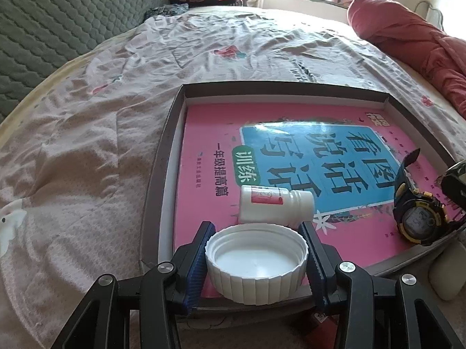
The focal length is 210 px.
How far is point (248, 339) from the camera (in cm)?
9.2
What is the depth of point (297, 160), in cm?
19.0
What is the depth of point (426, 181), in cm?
18.6
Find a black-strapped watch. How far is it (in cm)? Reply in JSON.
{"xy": [420, 214], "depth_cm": 12.0}
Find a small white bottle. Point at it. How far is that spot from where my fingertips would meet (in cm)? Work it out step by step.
Where the fingertips would meet: pixel (258, 227), depth ≈ 13.1 cm
Small white bottle: pixel (283, 206), depth ≈ 12.6 cm
Forward = object depth − fingertip depth = 12.6 − 13.1 = -0.5 cm
Right of the fingertips ≈ 1.5 cm
Down from the fingertips ≈ -1.4 cm
Total distance = √(forward² + right² + down²) = √((-0.5)² + 1.5² + (-1.4)²) = 2.1 cm
